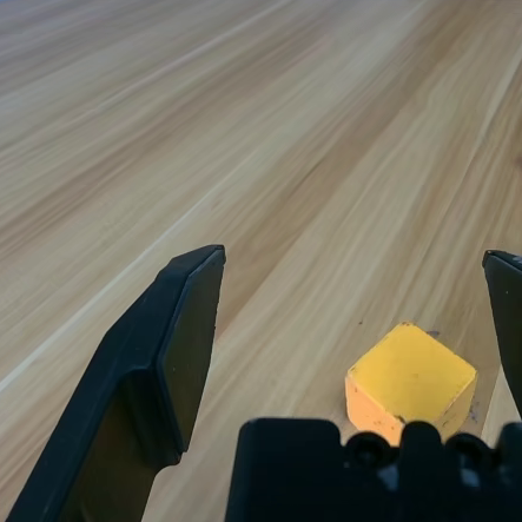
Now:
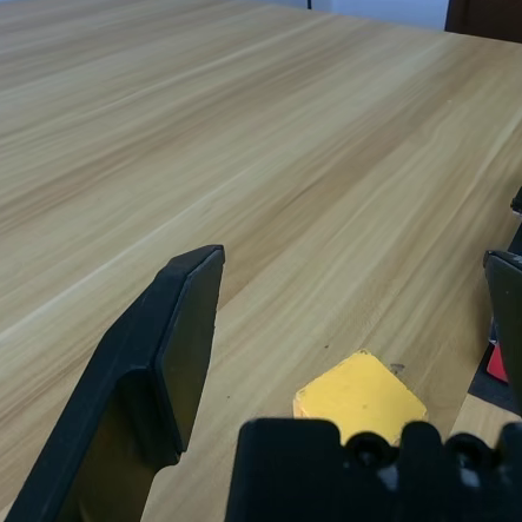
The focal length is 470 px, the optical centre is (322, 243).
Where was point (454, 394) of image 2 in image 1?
[490, 355]
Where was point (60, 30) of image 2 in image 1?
[30, 35]
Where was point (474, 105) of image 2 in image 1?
[464, 66]
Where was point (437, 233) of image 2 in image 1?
[449, 199]
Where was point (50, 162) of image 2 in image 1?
[48, 173]
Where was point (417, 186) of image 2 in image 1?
[422, 154]
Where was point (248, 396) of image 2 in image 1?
[292, 380]
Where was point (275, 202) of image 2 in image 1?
[283, 186]
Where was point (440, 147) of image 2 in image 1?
[437, 113]
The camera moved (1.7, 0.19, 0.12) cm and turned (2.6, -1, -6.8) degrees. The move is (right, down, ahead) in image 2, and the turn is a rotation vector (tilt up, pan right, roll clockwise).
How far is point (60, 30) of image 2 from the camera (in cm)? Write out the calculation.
Same point in image 1: (30, 35)
Lens distortion: small
With the camera's turn undone = (30, 35) rotated by (-2.6, 1, 6.8) degrees = (71, 31)
Disparity in x = 71 - 60 = 11 px
Pixels from centre = 71 - 322 = -251 px
Depth = (focal length × move right - pixels from centre × move ahead) / disparity = (470 × 1.7 - (-251) × 0.12) / 11 = (799 - (-30.12)) / 11 = 829.12 / 11 = 75.4 cm
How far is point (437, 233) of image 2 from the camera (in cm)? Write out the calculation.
Same point in image 1: (449, 199)
Lens distortion: small
With the camera's turn undone = (449, 199) rotated by (-2.6, 1, 6.8) degrees = (461, 236)
Disparity in x = 461 - 437 = 24 px
Pixels from centre = 461 - 322 = 139 px
Depth = (focal length × move right - pixels from centre × move ahead) / disparity = (470 × 1.7 - 139 × 0.12) / 24 = (799 - 16.68) / 24 = 782.32 / 24 = 32.6 cm
